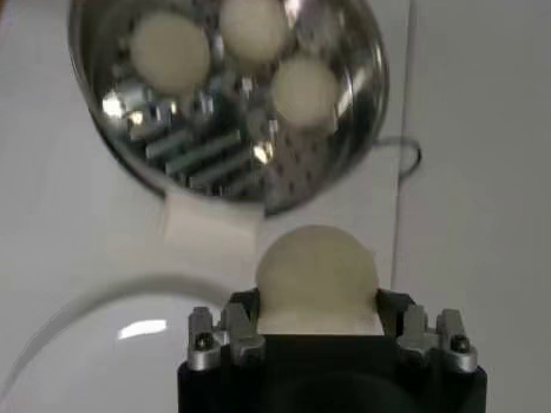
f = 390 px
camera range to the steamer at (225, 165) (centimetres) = 40.2
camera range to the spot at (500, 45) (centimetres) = 71.7
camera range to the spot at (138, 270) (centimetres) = 49.7
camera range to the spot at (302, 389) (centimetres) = 12.9
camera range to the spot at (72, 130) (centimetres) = 51.2
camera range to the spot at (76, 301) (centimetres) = 47.4
